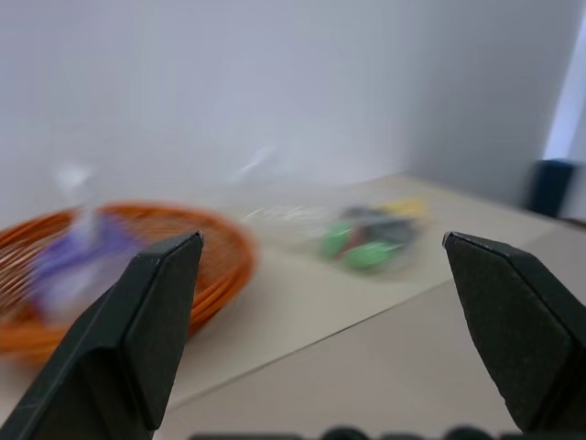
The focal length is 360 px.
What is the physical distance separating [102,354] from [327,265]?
1.421 ft

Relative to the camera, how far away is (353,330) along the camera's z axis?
367mm

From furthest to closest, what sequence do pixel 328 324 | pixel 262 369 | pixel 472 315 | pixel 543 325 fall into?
pixel 328 324, pixel 262 369, pixel 472 315, pixel 543 325

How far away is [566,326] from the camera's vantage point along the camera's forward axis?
0.060 metres

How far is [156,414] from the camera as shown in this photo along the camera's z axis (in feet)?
0.229

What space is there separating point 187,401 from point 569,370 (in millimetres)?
271

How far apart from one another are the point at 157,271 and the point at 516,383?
0.247 feet

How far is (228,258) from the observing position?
39.2 cm

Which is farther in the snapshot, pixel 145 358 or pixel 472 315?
pixel 472 315

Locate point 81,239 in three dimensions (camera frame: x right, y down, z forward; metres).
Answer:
(-0.191, 0.016, 0.323)

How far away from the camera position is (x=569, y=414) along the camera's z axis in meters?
0.061

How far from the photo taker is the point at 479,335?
85 mm

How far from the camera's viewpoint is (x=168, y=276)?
7.5 centimetres

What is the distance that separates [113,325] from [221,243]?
1.174ft

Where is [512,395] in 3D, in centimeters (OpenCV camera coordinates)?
(4.5, 3.6, 7.3)

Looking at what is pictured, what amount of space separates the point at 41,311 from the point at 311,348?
9.72 inches

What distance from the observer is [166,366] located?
0.243ft

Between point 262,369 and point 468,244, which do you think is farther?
point 262,369

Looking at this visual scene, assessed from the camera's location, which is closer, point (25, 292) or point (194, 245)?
point (194, 245)

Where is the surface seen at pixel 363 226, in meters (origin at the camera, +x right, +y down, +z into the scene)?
(0.096, 0.007, 0.503)

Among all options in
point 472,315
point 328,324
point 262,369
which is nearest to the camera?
point 472,315

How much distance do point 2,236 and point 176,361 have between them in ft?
1.253

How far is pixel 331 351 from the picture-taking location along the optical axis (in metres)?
0.337
